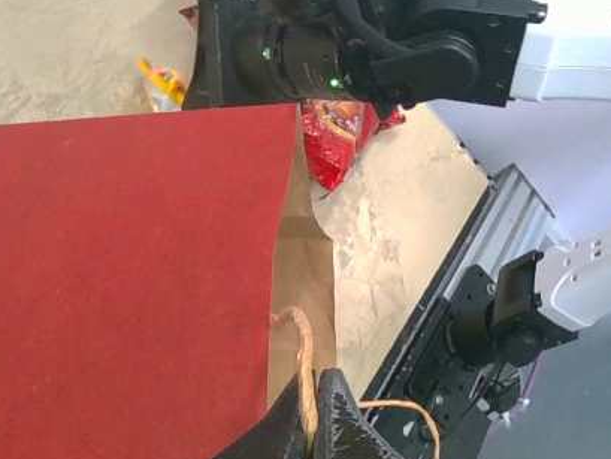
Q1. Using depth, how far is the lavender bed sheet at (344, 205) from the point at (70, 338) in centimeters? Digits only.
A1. Not in this picture

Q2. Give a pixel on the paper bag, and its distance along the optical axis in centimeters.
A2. (60, 293), 22.9 cm

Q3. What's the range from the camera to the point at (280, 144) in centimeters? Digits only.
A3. 26.0

